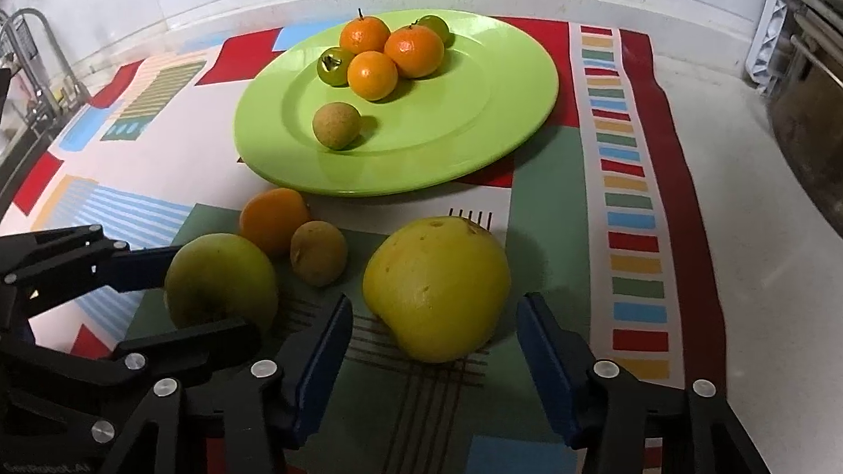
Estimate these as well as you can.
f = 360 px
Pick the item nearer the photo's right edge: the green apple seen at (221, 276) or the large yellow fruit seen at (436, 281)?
the large yellow fruit

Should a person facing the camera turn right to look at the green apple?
yes

